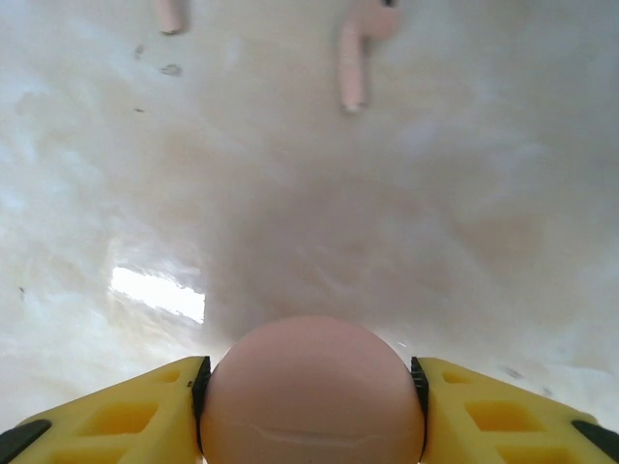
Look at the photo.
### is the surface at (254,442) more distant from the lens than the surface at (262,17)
no

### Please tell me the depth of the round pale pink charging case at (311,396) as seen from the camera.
7.2 centimetres

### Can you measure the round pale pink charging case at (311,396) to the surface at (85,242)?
8.4 centimetres

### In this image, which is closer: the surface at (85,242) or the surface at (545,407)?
the surface at (545,407)

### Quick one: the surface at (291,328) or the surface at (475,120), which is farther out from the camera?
the surface at (475,120)

